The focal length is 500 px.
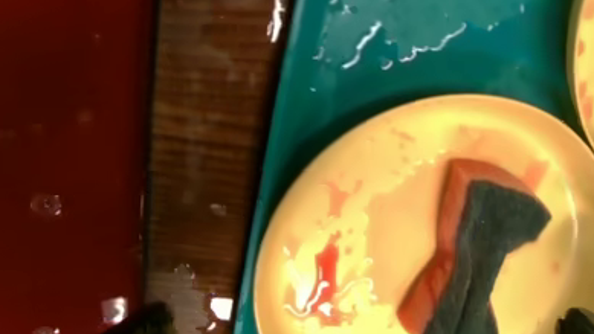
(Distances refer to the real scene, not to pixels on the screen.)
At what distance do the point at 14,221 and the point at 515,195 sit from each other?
8.57 inches

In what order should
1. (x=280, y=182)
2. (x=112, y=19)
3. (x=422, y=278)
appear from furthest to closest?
(x=422, y=278) > (x=280, y=182) > (x=112, y=19)

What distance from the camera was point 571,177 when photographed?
23.9cm

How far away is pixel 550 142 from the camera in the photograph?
0.748 feet

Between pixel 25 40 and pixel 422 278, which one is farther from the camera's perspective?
pixel 422 278

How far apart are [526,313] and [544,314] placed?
12 mm

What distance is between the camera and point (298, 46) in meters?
0.207

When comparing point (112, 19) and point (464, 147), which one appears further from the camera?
point (464, 147)

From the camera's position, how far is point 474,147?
0.235 meters

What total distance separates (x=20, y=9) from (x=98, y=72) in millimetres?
34

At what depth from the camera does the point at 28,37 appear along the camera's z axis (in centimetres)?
20.6

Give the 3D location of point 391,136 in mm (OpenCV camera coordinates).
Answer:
(45, -14, 229)

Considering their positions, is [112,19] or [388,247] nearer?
[112,19]

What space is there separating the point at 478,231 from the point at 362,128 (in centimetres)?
7.1

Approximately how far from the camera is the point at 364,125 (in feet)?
0.697

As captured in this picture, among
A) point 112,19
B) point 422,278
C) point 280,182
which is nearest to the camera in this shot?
point 112,19

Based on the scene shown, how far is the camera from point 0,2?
20.1 centimetres

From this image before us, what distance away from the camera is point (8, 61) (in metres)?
0.208

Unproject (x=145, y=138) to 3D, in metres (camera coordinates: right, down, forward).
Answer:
(-0.063, -0.013, 0.223)

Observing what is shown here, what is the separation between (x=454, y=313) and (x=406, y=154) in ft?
0.260

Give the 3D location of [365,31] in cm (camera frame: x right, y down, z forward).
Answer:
(3.0, -6.0, 21.4)

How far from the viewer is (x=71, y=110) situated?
216mm

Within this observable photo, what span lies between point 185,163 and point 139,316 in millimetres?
143
